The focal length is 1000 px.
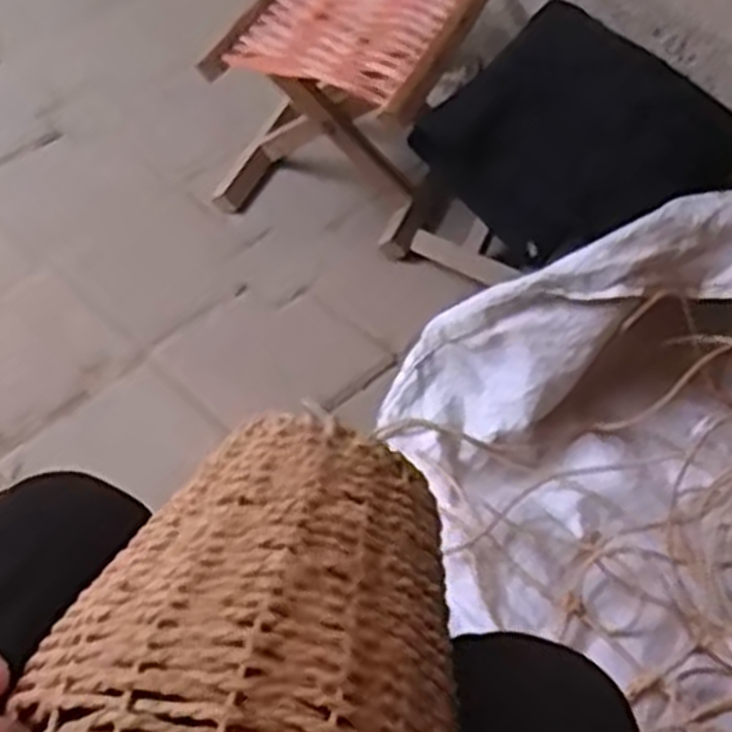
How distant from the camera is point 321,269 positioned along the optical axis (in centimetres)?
125.8

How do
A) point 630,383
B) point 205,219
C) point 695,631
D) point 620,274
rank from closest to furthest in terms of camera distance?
point 695,631 → point 620,274 → point 630,383 → point 205,219

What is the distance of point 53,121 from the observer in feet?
4.706

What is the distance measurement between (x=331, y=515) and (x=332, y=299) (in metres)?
0.824

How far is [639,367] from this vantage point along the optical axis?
1123 millimetres

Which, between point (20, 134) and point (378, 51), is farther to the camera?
point (20, 134)

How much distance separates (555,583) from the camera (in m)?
0.970

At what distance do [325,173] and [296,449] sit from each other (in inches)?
36.78

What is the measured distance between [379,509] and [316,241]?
0.876m

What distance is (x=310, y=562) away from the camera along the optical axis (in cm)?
39.3

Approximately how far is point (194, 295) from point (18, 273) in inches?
8.70

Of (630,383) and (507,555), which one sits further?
(630,383)

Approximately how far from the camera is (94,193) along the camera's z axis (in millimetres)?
1342

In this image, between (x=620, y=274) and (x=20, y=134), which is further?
(x=20, y=134)

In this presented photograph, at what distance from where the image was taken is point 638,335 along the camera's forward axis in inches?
42.95

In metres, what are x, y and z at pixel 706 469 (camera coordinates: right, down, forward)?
(0.352, 0.105, 1.055)

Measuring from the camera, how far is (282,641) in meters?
0.360

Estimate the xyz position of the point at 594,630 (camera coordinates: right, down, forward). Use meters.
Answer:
(0.209, 0.240, 0.950)

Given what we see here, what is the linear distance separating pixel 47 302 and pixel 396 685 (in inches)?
36.73

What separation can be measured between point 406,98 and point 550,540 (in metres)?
0.496

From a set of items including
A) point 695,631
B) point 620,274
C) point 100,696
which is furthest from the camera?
point 620,274

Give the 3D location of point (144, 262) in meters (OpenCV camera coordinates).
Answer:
(-0.280, -0.132, 1.255)

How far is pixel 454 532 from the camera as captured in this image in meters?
0.963
